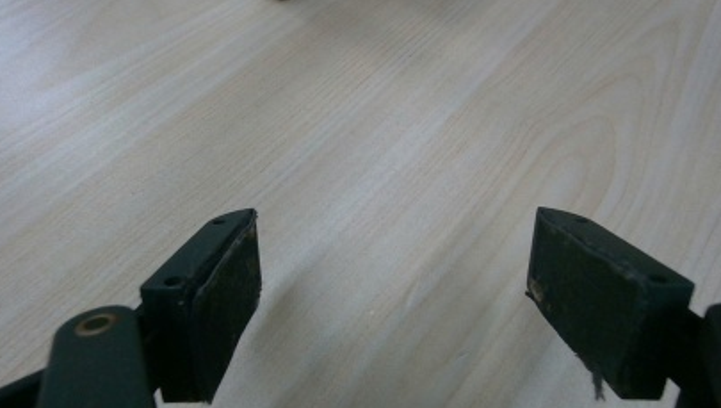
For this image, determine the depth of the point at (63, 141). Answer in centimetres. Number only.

14.2

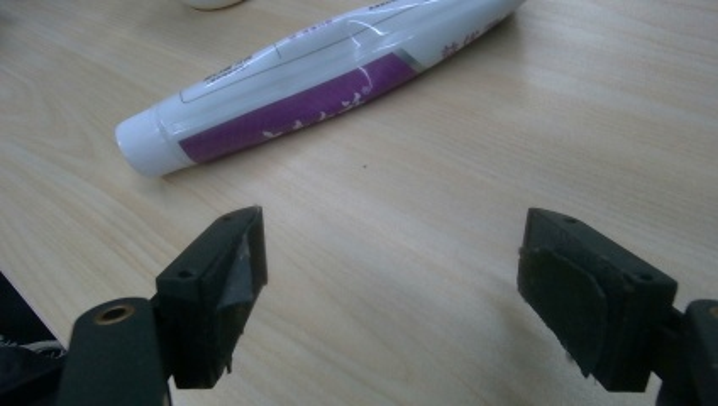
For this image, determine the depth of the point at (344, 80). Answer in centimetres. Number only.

15.9

